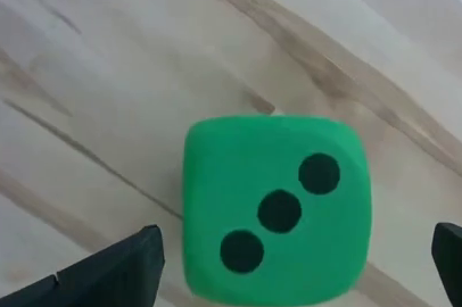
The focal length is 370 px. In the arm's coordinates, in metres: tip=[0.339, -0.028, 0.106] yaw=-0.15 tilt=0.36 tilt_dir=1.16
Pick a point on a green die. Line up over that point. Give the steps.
Green die: at (275, 213)
Going straight down, the gripper lands at: (291, 228)
Gap right in the picture: about -0.007 m
Gap up in the picture: about 0.006 m
Picture right, in the arm's axes = (cos(yaw), sin(yaw)) = (cos(-0.15), sin(-0.15)) = (0.989, -0.149)
Picture up, in the arm's axes = (-sin(yaw), cos(yaw)) = (0.149, 0.989)
Move = gap right * picture right + gap up * picture up = -0.007 * (0.989, -0.149) + 0.006 * (0.149, 0.989) = (-0.006, 0.007) m
Target = tip + move = (0.339, -0.028) + (-0.006, 0.007) = (0.333, -0.021) m
Length of the move = sqrt((-0.006)^2 + 0.007^2) = 0.009 m
Lined up already (within 0.02 m)? 0.009 < 0.02, so yes
